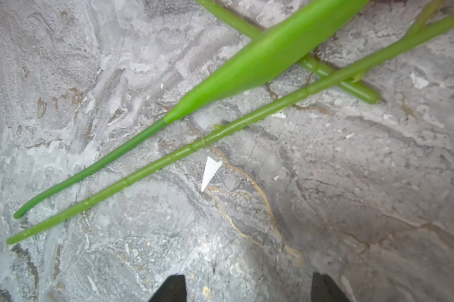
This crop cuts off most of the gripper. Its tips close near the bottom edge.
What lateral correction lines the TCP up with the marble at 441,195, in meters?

right 0.075 m

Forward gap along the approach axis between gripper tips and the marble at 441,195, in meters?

around 0.017 m

